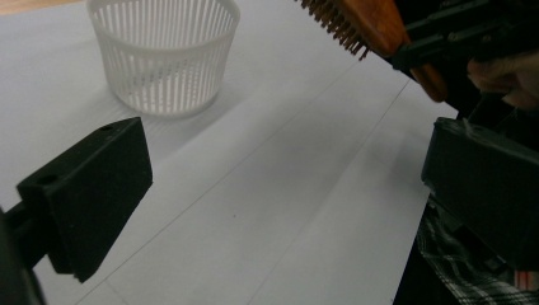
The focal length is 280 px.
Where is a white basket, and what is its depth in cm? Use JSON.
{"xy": [165, 37], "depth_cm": 32.2}
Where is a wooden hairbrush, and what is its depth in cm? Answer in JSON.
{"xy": [364, 22], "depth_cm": 19.6}
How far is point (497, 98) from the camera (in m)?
0.314
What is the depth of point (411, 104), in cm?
47.4
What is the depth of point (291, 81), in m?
0.403
